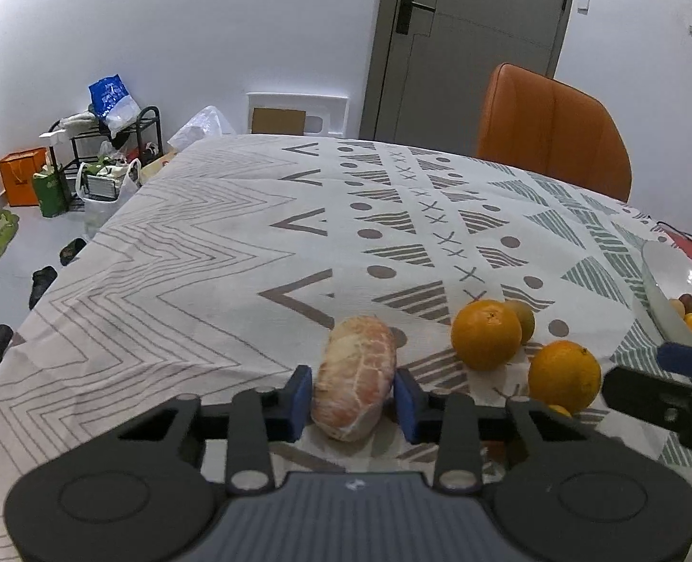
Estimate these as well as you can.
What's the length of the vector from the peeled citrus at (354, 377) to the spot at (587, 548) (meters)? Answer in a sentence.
The actual distance between the peeled citrus at (354, 377) and the spot at (587, 548) is close to 0.106m.
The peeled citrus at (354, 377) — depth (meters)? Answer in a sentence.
The depth of the peeled citrus at (354, 377) is 0.134m.
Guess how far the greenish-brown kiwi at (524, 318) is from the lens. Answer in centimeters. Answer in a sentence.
Seen from the camera, the greenish-brown kiwi at (524, 318) lies at a depth of 19.3cm.
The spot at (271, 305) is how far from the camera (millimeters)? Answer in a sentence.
The estimated depth of the spot at (271, 305) from the camera is 199mm.
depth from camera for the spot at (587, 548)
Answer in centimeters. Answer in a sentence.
In this image, the depth of the spot at (587, 548) is roughly 3.3cm.
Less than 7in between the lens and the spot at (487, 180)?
No.
